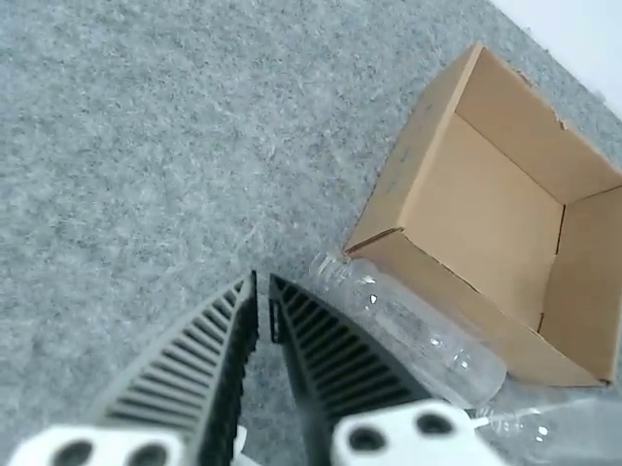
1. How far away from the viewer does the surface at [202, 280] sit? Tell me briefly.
From the lens, the surface at [202, 280] is about 0.210m away.
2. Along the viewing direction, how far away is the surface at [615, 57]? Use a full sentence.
The camera's distance to the surface at [615, 57] comes out to 0.449m.
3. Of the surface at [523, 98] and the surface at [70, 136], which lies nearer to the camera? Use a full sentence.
Comparing the surface at [523, 98] and the surface at [70, 136], the smaller distance from the camera belongs to the surface at [70, 136].
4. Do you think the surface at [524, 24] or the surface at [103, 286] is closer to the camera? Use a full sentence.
Weighing the surface at [524, 24] against the surface at [103, 286] for camera distance, the nearer is the surface at [103, 286].
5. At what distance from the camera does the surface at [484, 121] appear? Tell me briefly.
The camera depth at the surface at [484, 121] is 0.341m.
